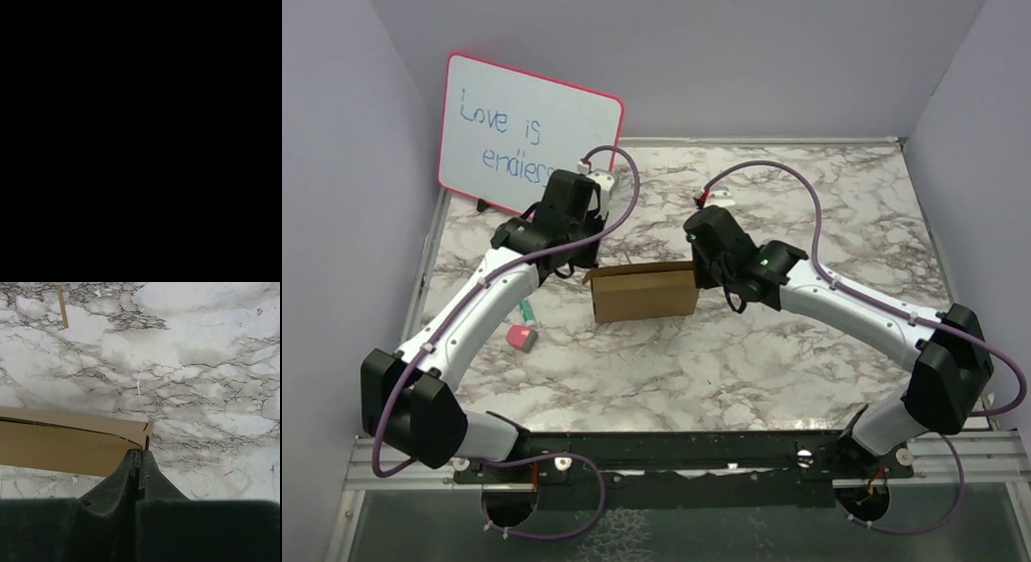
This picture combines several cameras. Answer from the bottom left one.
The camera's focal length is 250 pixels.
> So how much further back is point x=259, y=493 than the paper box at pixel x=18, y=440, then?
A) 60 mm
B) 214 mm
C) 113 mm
C)
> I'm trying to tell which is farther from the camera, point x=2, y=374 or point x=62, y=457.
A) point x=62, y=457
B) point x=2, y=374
B)
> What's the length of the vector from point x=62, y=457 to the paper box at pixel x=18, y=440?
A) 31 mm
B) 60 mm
A)
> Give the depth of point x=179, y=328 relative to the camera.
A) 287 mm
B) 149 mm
A)
